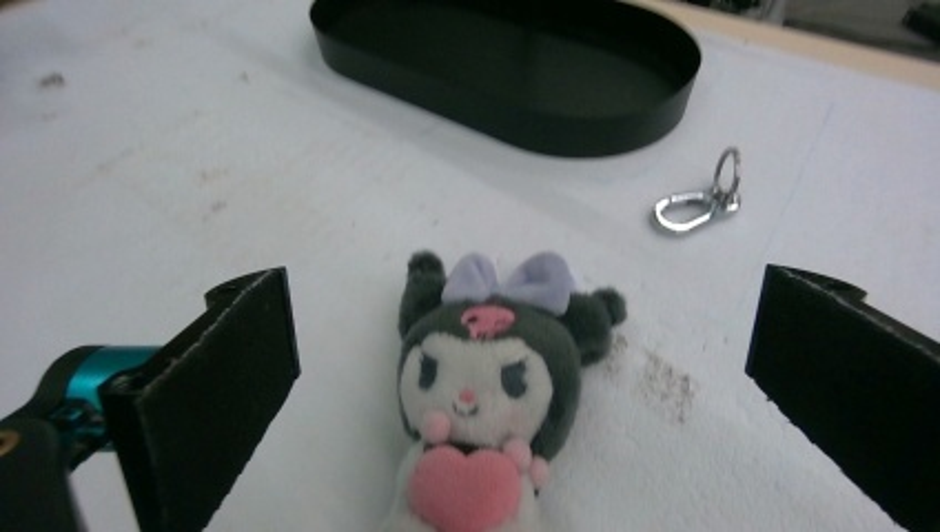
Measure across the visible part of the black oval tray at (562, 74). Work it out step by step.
True span ≈ 23.3 cm
Edges: (353, 78), (692, 78)
Span in pixels = 692 − 353 = 339 px
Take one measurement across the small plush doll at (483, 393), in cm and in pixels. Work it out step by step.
True span ≈ 5.7 cm
Edges: (401, 387), (578, 400)
Span in pixels = √((578 − 401)² + (400 − 387)²) = 177 px
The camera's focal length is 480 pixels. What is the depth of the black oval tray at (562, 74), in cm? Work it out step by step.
Distance from the camera = focal length × true span / span in pixels = 480 × 23.3 / 339 = 33.0 cm
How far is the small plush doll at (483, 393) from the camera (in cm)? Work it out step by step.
Distance from the camera = focal length × true span / span in pixels = 480 × 5.7 / 177 = 15.5 cm
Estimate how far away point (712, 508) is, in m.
0.167
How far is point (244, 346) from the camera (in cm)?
7.5
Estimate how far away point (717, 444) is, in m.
0.180
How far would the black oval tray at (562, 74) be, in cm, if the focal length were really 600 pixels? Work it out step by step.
Distance from the camera = focal length × true span / span in pixels = 600 × 23.3 / 339 = 41.2 cm
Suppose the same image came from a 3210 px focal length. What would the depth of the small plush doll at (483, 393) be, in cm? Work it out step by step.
Distance from the camera = focal length × true span / span in pixels = 3210 × 5.7 / 177 = 103.4 cm
